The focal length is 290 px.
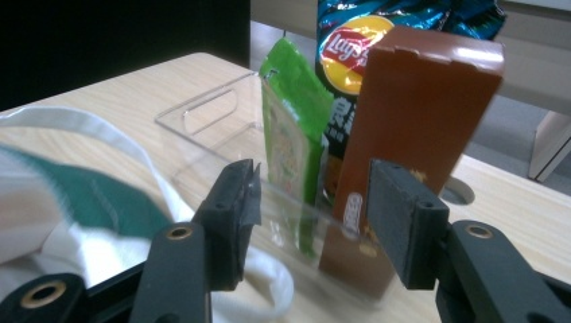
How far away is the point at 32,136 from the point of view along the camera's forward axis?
376mm

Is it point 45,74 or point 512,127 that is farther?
point 512,127

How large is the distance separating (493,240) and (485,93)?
74 millimetres

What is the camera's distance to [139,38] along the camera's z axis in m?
1.222

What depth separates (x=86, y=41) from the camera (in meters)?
1.076

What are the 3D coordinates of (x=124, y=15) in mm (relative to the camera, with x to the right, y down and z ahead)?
(-630, -575, 1138)

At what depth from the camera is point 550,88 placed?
1.173m

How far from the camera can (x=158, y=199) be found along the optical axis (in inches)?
12.12

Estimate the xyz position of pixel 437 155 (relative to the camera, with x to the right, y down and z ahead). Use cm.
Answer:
(7.2, -0.3, 13.9)

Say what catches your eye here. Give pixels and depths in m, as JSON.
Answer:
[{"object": "brown box", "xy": [412, 141], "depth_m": 0.141}]

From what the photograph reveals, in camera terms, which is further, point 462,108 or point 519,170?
point 519,170

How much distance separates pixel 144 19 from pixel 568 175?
205.1 centimetres

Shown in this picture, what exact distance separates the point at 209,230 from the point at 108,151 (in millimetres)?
355

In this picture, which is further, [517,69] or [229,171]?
[517,69]

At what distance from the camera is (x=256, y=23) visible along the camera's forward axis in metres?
2.875

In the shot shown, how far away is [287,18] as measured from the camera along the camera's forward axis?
1.708 meters

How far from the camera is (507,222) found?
1.017ft

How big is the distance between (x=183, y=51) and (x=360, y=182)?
1460 millimetres
